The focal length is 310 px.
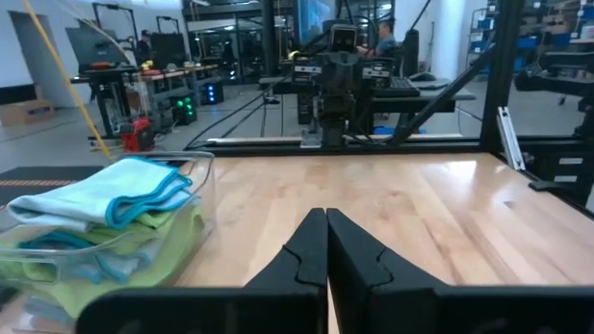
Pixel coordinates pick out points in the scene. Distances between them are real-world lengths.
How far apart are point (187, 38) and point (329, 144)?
16.733 feet

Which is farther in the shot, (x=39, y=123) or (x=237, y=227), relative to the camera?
(x=39, y=123)

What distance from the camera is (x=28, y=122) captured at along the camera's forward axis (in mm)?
5259

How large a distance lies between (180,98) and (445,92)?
4443 mm

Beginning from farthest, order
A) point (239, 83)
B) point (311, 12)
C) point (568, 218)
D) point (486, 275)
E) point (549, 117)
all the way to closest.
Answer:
point (239, 83), point (549, 117), point (311, 12), point (568, 218), point (486, 275)

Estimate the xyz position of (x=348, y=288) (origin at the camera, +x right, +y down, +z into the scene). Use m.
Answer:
(0.012, 0.029, 0.074)

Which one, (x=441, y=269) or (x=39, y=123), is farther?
(x=39, y=123)

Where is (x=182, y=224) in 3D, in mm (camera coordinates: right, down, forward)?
(-142, 72, 385)

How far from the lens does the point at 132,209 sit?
0.326 m

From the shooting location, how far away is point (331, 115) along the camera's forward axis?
2.432 ft

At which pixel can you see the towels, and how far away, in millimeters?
(112, 201), 306 millimeters

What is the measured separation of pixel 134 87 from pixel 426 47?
4000mm

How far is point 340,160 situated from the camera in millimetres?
716

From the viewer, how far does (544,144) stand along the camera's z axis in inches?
27.54

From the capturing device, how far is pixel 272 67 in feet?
4.206

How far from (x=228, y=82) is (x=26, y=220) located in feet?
17.062

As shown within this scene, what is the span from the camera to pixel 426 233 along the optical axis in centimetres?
42.6

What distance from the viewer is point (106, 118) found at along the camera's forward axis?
12.921 ft
